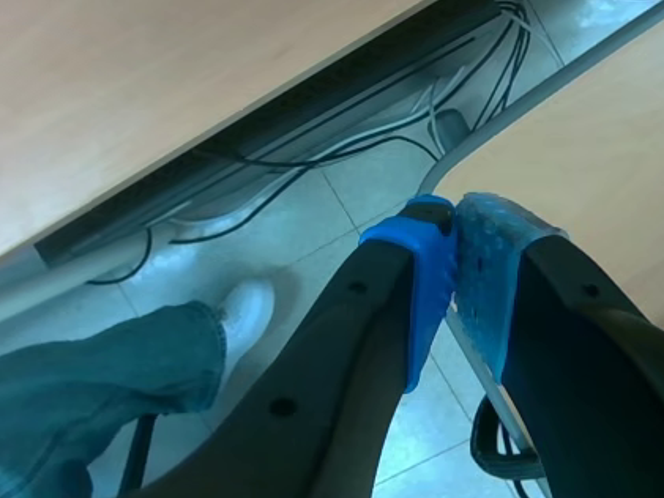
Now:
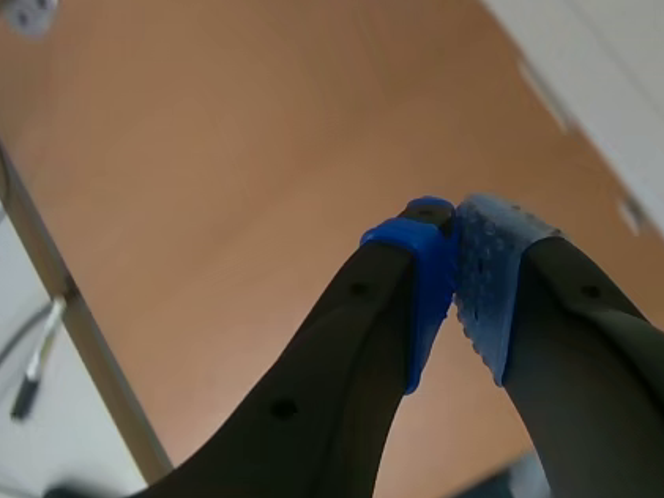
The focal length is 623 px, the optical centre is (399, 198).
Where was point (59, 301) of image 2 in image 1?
out of view
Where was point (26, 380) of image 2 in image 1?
out of view
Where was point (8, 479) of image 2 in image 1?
out of view
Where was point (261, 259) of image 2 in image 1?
out of view
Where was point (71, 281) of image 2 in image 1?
out of view
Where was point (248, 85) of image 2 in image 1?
out of view
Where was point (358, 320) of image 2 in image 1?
on the gripper
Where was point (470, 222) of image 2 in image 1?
on the gripper
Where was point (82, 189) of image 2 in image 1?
out of view
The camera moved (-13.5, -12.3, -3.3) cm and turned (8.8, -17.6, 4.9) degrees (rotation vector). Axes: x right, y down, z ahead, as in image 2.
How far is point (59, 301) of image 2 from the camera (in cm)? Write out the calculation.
In image 1: out of view, so can't triangulate
Depth: about 58.7 cm
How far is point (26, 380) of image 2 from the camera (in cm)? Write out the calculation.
In image 1: out of view, so can't triangulate
Depth: about 59.5 cm
